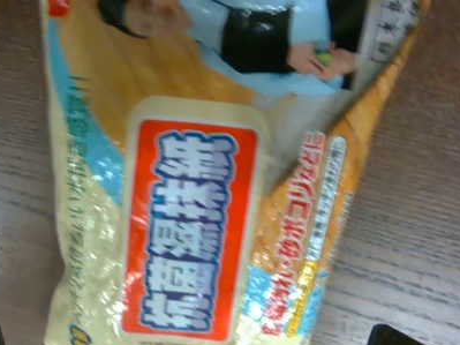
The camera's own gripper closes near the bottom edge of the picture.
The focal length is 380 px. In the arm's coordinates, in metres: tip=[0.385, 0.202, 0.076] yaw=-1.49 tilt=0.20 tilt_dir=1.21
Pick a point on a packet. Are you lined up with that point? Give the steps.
Packet: at (218, 96)
Going straight down, the gripper lands at: (205, 260)
Error right in the image ≈ 0.003 m
Error up in the image ≈ 0.057 m
Image right, in the arm's axes = (cos(yaw), sin(yaw)) = (cos(-1.49), sin(-1.49)) = (0.081, -0.997)
Image up, in the arm's axes = (-sin(yaw), cos(yaw)) = (0.997, 0.081)
Move = error right * image right + error up * image up = 0.003 * (0.081, -0.997) + 0.057 * (0.997, 0.081) = (0.057, 0.002) m
New position = tip + move = (0.385, 0.202) + (0.057, 0.002) = (0.442, 0.204) m
Distance to move = sqrt(0.057^2 + 0.002^2) = 0.057 m
Lined up (within 0.02 m)? 0.057 >= 0.02, so no
